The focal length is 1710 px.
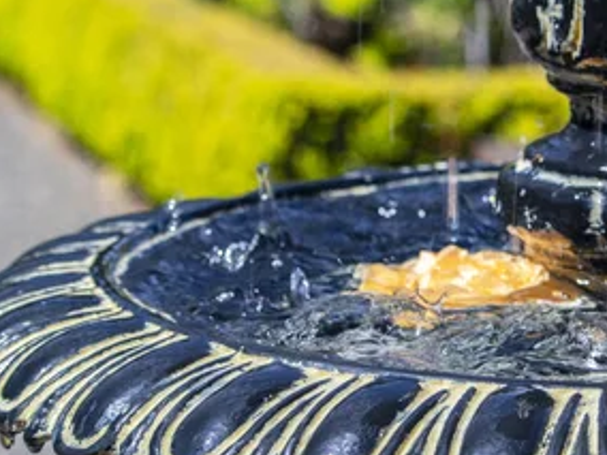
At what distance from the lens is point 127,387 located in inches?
66.5

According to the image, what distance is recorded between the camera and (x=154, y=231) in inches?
94.6

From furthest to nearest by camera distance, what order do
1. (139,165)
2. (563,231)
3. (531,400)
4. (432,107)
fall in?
(139,165) → (432,107) → (563,231) → (531,400)

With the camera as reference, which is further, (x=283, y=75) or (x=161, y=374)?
(x=283, y=75)

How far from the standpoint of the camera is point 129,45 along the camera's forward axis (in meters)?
9.14

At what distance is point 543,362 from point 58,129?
959 centimetres

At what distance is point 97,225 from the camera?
2456mm

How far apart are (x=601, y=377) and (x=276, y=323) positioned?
1.41ft

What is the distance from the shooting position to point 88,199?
9023mm

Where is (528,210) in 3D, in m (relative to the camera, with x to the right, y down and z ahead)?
(0.26, -0.02, 2.00)

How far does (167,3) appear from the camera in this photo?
9.23m

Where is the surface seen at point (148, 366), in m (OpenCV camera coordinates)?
(-0.15, 0.14, 1.71)

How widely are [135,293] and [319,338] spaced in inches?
10.3

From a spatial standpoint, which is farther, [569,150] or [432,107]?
[432,107]

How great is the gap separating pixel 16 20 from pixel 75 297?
33.7 feet

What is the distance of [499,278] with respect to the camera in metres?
2.07

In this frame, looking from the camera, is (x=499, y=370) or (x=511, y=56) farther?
(x=511, y=56)

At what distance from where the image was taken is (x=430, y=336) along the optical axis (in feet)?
6.17

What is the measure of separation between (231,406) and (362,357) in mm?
217

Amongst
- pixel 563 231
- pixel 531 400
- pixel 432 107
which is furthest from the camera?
pixel 432 107

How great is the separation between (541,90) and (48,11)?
5.11 metres

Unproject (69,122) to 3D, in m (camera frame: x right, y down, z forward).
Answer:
(-1.43, -0.64, 10.63)

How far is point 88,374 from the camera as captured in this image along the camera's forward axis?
5.72ft
